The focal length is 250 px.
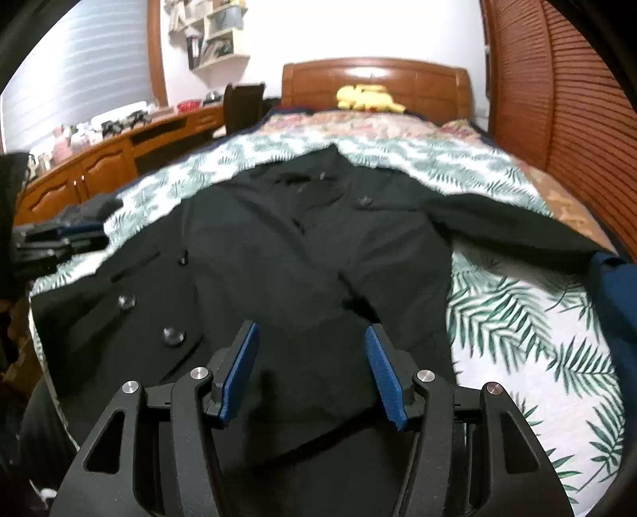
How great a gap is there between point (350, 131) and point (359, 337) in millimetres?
1240

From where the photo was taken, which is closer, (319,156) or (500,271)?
(500,271)

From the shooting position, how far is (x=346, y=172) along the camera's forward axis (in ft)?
1.556

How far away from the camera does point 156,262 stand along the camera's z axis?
0.274 m

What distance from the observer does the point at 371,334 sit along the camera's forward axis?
0.346 ft

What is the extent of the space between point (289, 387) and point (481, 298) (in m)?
0.211

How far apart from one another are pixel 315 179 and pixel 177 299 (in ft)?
1.142

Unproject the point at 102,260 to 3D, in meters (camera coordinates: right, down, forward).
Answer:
(-0.366, -0.006, 0.309)

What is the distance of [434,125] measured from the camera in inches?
47.64

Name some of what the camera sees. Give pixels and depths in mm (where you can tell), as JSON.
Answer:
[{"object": "coat", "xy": [278, 259], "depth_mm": 237}, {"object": "wooden desk", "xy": [99, 158]}]

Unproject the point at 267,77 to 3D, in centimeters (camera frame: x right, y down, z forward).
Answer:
(-39.0, -162.9, 165.7)

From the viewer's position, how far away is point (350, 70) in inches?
54.82

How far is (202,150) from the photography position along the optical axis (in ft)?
3.231

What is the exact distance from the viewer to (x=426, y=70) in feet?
3.951

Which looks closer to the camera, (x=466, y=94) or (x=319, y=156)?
(x=319, y=156)

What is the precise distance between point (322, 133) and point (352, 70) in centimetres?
91.1

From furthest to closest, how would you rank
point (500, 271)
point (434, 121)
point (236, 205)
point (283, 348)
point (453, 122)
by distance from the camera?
point (434, 121) → point (453, 122) → point (236, 205) → point (500, 271) → point (283, 348)

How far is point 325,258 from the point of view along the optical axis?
25.4 centimetres
